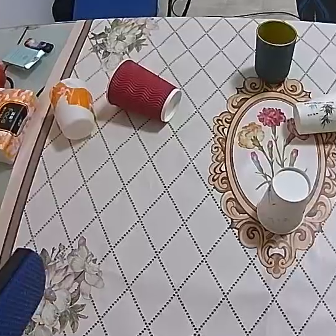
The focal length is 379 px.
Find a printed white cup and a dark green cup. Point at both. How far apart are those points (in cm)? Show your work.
Printed white cup: pixel (322, 111), depth ≈ 57.0 cm
Dark green cup: pixel (276, 49), depth ≈ 60.7 cm
Difference in the image plane ≈ 12.3 cm
Depth difference = 60.7 - 57.0 = 3.7 cm
Distance = √(difference in the image plane² + depth difference²) = √(12.3² + 3.7²) = 12.8 cm
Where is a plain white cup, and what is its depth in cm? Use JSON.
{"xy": [284, 201], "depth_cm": 46.1}
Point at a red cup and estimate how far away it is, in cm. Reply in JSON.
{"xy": [142, 92], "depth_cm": 60.6}
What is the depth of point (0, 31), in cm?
85.2
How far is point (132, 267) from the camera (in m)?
0.506
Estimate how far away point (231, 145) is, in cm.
60.8
